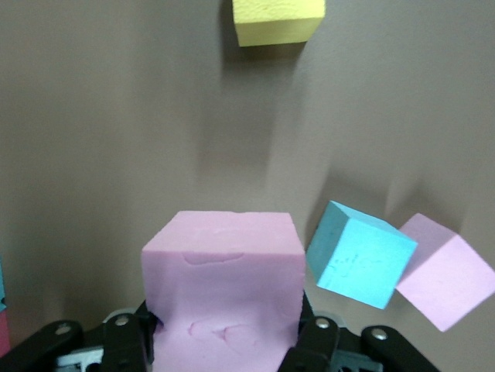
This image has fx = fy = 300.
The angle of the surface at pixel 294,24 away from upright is 0°.
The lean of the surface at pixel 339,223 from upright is 0°.
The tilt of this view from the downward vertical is 11°.
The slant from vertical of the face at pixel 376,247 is 90°.
